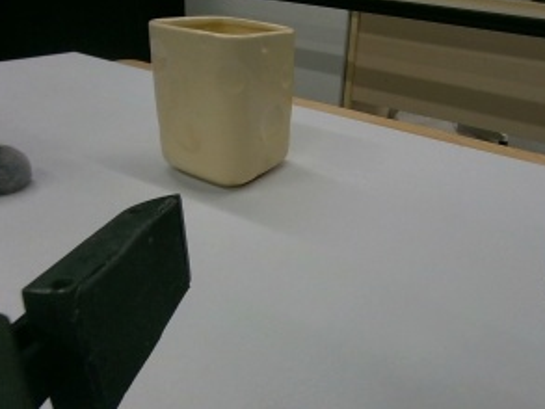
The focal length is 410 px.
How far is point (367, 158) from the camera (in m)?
0.37
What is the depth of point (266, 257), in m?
0.23
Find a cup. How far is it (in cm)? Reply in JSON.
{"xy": [222, 97], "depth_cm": 25.8}
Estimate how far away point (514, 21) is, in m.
0.98
